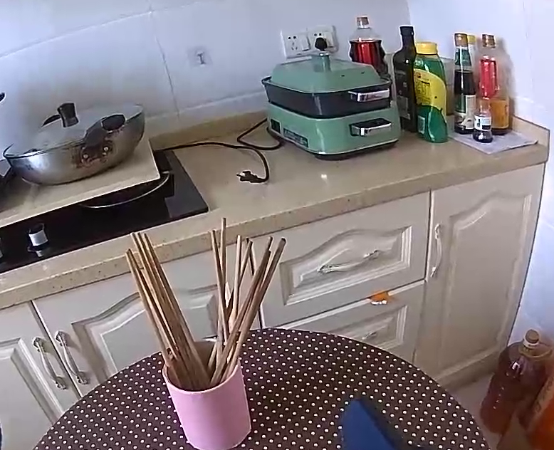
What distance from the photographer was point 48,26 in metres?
0.995

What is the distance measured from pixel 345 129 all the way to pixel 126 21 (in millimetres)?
659

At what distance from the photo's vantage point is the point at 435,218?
927 millimetres

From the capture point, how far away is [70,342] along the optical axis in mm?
746

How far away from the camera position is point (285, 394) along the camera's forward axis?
531 mm

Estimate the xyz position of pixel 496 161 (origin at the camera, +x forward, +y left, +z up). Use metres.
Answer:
(0.927, -0.516, 0.157)

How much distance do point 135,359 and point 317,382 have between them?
1.434ft

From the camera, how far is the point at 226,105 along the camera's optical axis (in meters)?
1.260

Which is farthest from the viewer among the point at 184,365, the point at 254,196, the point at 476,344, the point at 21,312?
the point at 476,344

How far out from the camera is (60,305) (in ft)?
2.325

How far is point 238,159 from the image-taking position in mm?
1042

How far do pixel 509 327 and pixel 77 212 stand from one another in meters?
1.270

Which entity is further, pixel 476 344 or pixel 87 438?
pixel 476 344

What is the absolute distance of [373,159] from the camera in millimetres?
963

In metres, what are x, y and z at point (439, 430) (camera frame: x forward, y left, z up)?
(0.456, -0.205, -0.228)

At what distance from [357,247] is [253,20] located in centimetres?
73.1

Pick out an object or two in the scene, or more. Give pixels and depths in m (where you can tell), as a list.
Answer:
- green electric cooker [333,107]: 0.905 m
- black glass hob [55,242]
- lidded steel wok [84,142]: 0.751 m

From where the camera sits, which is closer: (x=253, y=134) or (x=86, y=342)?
(x=86, y=342)
